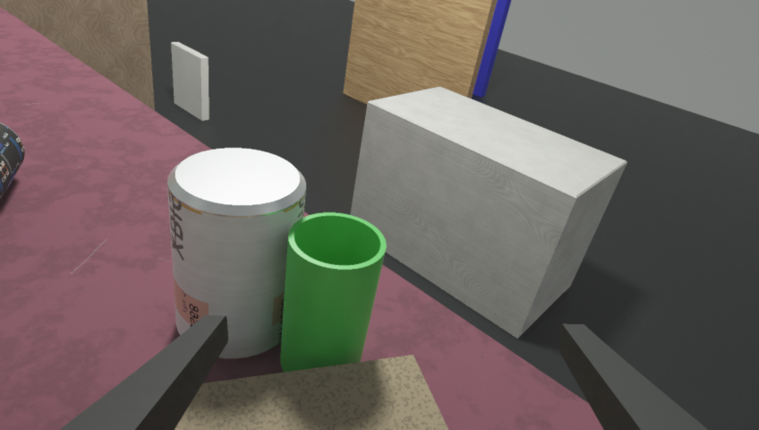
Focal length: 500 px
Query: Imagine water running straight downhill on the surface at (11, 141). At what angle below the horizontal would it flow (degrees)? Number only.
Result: 60
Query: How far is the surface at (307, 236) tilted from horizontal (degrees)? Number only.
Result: 90
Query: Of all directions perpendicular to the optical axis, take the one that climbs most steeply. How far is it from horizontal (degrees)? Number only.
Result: 59
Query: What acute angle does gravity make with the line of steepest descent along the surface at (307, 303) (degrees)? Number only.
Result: 1
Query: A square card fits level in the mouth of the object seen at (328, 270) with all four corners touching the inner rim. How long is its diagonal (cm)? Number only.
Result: 4.7
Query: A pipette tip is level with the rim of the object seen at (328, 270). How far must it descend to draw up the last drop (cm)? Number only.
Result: 8.7
